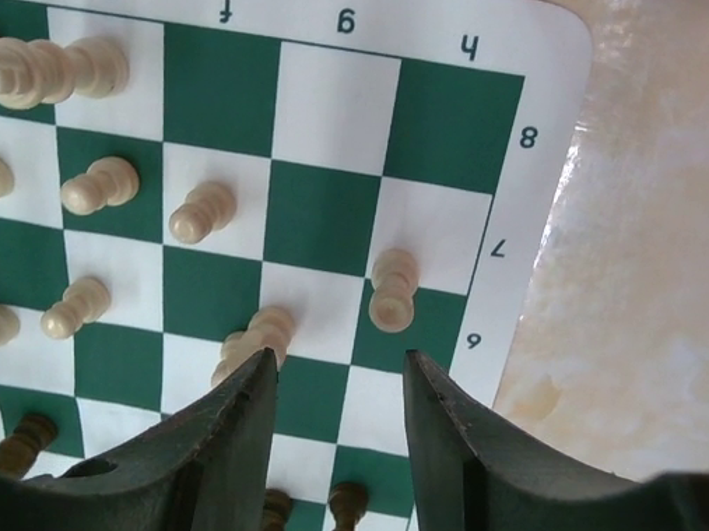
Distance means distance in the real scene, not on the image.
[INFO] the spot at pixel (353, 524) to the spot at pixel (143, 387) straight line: 102 mm
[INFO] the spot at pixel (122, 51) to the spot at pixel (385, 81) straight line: 84 mm
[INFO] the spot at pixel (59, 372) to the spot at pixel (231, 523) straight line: 172 mm
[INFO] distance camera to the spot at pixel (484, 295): 194 mm
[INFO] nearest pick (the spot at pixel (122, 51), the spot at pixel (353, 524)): The spot at pixel (122, 51)
